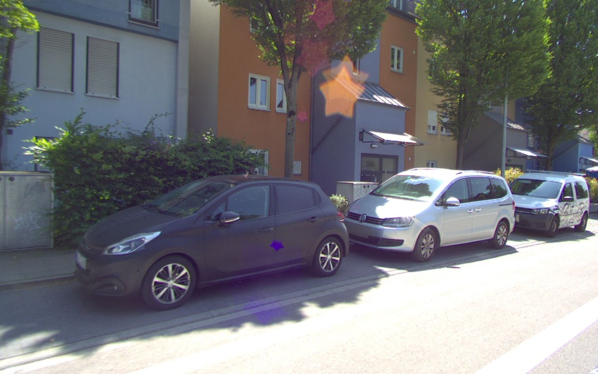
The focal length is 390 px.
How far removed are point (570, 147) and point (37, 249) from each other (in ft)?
107

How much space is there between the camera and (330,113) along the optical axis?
15413mm

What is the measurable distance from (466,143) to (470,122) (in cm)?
480

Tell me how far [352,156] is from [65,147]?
32.3 feet

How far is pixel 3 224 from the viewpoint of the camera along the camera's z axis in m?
6.24

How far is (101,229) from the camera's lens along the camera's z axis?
4.62 m

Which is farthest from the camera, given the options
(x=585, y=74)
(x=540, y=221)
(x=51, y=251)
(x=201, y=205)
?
(x=585, y=74)

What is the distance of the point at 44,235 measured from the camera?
6629 millimetres

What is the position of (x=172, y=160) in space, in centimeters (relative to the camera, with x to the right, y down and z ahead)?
(-246, -50, 759)

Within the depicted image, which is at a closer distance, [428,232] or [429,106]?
[428,232]

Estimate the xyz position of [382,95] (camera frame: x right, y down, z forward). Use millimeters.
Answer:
(3300, -3513, 15727)

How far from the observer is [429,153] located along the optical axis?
21.4m

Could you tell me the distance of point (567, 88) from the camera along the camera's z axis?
74.5 feet

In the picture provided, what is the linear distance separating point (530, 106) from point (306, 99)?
741 inches

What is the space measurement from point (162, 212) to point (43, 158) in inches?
136

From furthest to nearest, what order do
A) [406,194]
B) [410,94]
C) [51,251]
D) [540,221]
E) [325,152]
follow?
1. [410,94]
2. [325,152]
3. [540,221]
4. [406,194]
5. [51,251]

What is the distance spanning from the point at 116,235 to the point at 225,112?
9.88 meters

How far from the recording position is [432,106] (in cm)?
2139

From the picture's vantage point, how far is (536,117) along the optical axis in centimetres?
2644

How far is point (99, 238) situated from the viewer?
14.6 feet

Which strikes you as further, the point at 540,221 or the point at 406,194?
the point at 540,221

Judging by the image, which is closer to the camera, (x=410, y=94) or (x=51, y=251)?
(x=51, y=251)

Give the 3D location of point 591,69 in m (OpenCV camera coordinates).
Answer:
(16.19, -6.31, 22.22)
